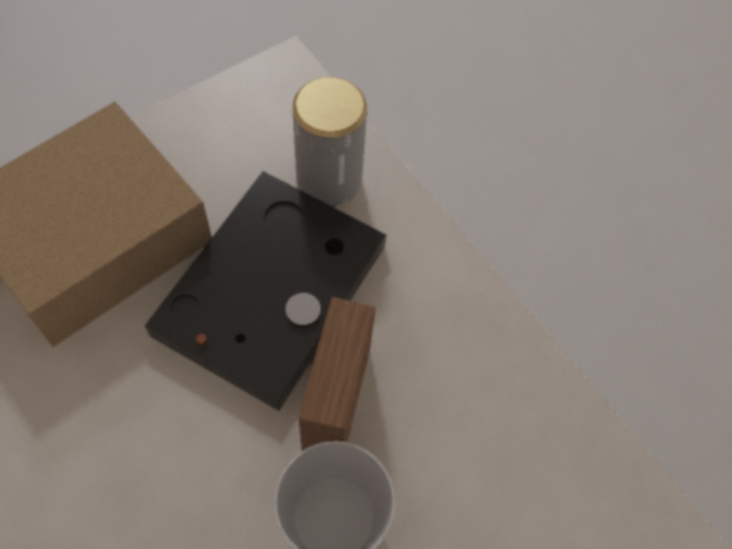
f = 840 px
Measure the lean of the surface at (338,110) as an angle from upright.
90°.
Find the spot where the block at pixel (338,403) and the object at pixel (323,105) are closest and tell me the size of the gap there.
0.141 meters.
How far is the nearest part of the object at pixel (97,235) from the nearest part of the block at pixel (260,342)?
0.007 meters.
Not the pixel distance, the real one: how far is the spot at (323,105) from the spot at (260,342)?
0.214 meters.
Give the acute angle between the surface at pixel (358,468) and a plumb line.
11°.
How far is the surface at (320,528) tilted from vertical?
90°.
